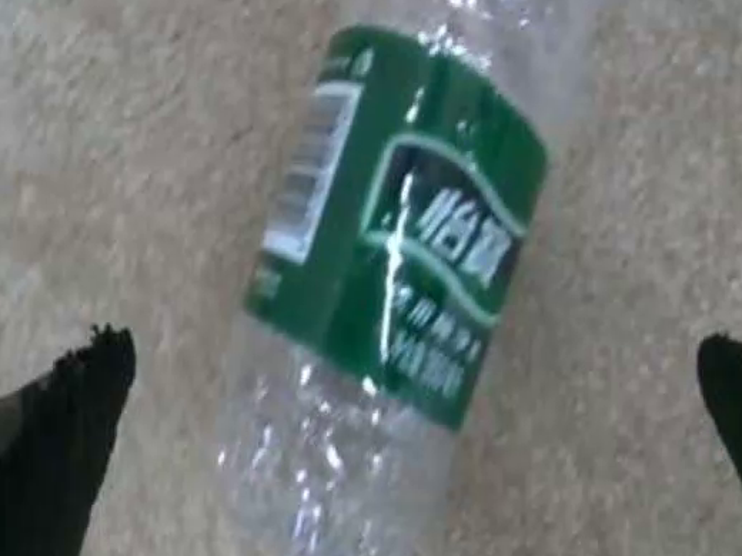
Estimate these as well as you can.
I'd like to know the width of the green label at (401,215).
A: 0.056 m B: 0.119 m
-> A
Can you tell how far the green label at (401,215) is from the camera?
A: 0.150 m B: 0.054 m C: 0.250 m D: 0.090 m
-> A
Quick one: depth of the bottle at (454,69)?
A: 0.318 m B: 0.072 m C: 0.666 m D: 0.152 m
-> D
